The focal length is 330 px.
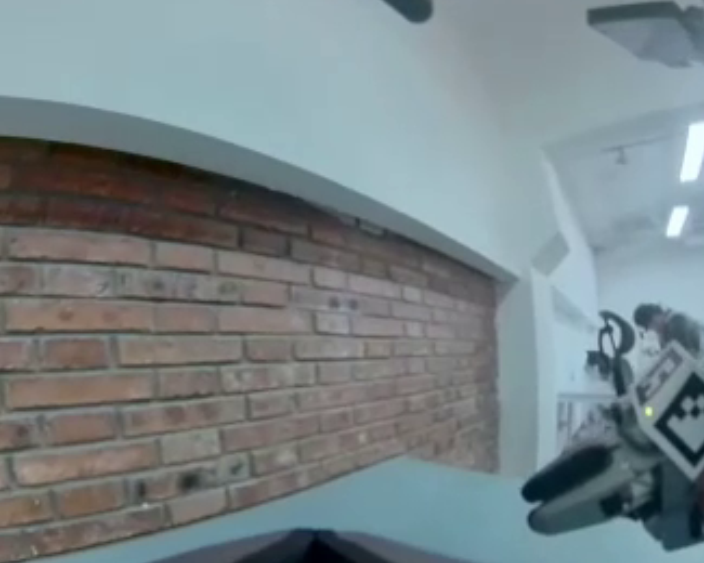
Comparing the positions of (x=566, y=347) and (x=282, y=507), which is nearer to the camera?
(x=282, y=507)

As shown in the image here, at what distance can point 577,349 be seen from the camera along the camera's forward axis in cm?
362.6

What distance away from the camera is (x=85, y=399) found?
377 millimetres

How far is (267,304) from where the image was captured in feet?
2.183

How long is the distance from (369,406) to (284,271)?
41.1 centimetres

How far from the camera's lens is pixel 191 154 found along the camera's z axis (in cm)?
53.6

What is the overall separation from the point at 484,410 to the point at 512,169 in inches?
47.78

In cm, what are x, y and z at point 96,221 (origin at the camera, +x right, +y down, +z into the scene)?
(-40.6, -12.2, 45.9)

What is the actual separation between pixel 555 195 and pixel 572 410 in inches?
93.57

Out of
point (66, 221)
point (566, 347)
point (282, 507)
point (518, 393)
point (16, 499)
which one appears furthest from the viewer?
point (566, 347)

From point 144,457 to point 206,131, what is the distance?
540 millimetres

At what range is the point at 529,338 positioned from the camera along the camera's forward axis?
1514mm

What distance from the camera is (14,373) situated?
31.3 cm

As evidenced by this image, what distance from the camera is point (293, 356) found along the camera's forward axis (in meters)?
0.682

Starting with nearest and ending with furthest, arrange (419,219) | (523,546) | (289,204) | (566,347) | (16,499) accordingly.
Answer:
(16,499) < (523,546) < (289,204) < (419,219) < (566,347)

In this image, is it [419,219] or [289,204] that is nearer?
[289,204]

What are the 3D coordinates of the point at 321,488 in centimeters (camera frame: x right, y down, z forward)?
(-5.9, 45.6, 63.2)

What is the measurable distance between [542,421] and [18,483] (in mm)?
1893

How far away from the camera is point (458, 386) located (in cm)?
120.6

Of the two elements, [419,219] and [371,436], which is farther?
[419,219]

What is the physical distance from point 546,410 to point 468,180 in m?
1.177

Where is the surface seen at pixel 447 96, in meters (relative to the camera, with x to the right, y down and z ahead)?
(0.385, -0.752, 1.315)

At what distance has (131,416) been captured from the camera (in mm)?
418
